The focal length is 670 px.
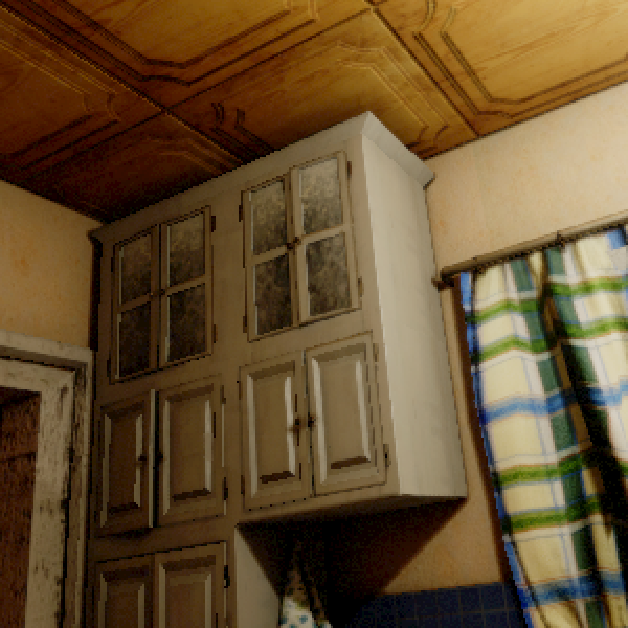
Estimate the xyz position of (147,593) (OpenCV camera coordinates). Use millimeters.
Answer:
(-530, 936, 2403)

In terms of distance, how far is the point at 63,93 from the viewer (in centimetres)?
235

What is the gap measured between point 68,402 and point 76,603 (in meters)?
0.72

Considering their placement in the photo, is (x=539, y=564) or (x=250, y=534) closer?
(x=539, y=564)

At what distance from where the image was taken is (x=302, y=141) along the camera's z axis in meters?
2.48

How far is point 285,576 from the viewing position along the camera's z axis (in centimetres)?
236

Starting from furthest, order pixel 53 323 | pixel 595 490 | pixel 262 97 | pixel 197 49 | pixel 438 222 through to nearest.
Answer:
pixel 53 323 > pixel 438 222 > pixel 262 97 > pixel 197 49 > pixel 595 490

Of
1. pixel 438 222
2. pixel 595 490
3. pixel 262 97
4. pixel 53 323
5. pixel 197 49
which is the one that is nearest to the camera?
pixel 595 490

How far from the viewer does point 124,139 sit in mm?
2594

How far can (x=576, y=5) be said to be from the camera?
1.98 metres

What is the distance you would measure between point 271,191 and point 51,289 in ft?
3.22

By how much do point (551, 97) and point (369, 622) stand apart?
6.68 feet

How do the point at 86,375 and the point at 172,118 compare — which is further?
the point at 86,375

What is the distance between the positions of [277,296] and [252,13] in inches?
35.7

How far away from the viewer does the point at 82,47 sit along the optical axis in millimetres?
2154

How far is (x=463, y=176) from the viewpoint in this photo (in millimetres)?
2642

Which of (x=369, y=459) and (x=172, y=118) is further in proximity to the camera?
(x=172, y=118)

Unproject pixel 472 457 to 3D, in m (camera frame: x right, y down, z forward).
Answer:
(0.58, 0.51, 2.34)

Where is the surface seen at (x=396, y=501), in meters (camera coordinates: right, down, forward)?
(0.27, 0.58, 2.07)

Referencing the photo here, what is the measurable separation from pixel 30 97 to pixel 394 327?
4.60 ft

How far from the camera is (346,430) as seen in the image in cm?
208

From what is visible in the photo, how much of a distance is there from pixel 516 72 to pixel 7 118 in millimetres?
1743

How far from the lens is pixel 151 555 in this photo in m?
2.42
